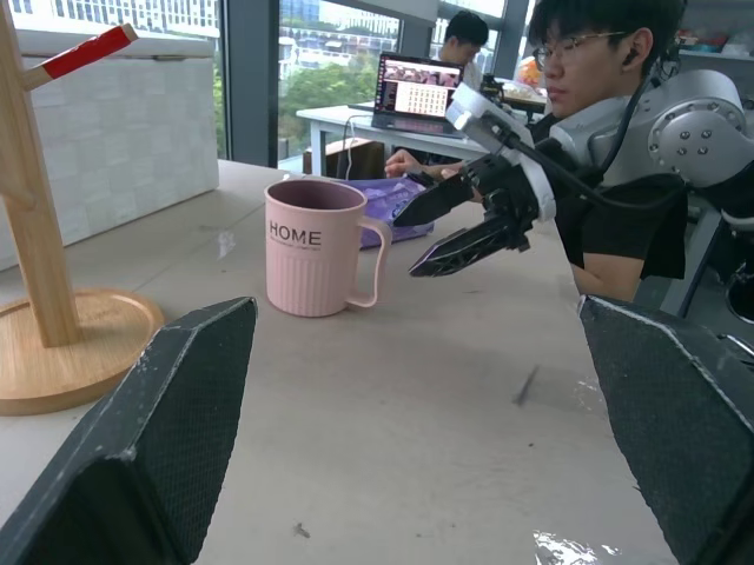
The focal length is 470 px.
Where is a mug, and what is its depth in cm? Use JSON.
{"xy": [315, 218], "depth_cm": 34.5}
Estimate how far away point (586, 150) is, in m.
0.353
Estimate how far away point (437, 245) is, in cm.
37.2
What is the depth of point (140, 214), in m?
0.546
